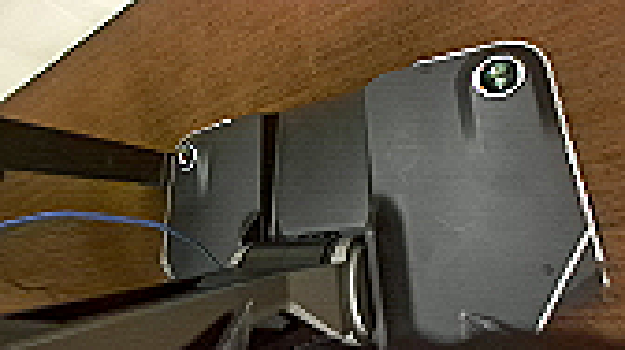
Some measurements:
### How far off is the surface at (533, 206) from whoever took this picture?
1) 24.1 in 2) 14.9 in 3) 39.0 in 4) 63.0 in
2)

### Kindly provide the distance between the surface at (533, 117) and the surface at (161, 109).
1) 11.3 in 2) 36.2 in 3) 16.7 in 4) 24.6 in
2)

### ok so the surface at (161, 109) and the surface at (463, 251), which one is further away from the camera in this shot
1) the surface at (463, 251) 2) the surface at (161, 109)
2)

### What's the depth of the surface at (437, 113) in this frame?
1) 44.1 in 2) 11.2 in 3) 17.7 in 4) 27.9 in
3)

